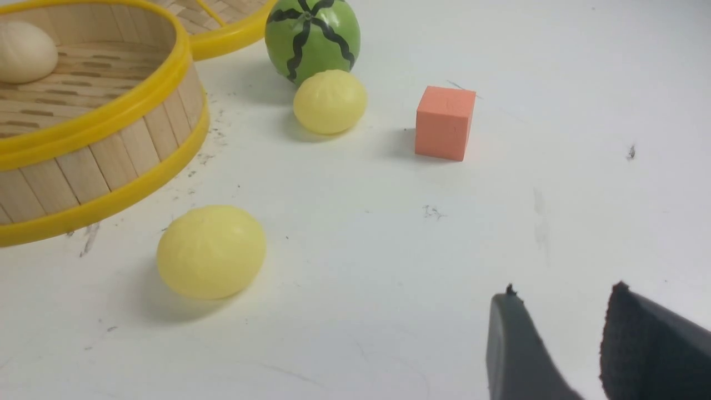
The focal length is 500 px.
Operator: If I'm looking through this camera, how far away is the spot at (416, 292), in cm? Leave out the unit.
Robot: 26.6
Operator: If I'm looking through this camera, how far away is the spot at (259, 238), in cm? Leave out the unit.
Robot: 26.8
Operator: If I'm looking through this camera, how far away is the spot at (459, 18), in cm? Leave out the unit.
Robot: 50.4
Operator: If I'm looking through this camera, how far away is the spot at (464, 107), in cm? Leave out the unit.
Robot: 32.3
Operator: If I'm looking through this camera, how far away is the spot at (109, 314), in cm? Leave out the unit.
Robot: 26.5
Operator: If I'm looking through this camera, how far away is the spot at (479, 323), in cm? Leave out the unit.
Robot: 25.1
